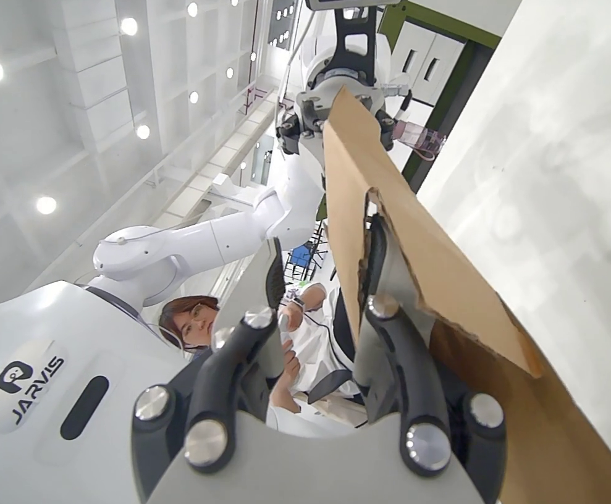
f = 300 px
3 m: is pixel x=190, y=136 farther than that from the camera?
yes
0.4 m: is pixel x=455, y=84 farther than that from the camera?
yes
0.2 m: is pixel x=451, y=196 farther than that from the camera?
yes
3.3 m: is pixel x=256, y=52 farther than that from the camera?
yes
